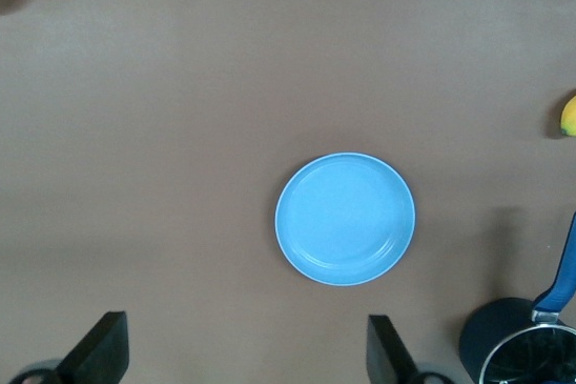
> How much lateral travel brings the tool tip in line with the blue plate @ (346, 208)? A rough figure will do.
right 0.11 m
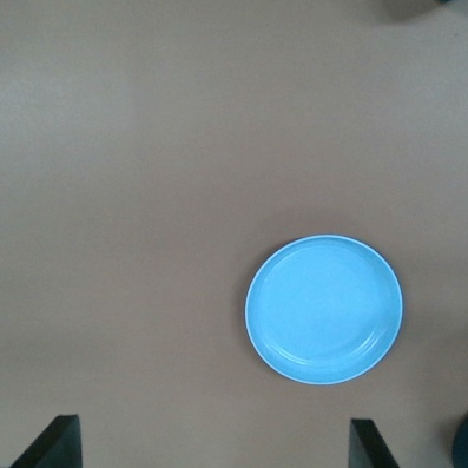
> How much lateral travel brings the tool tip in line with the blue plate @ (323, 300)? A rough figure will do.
right 0.11 m
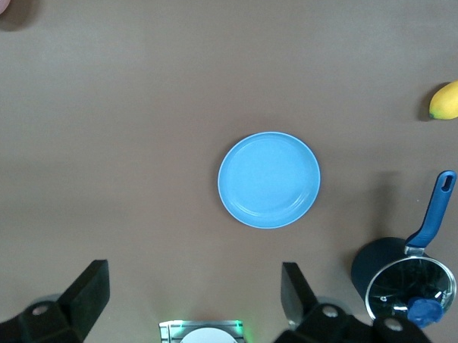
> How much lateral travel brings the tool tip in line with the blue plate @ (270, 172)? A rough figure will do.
right 0.12 m
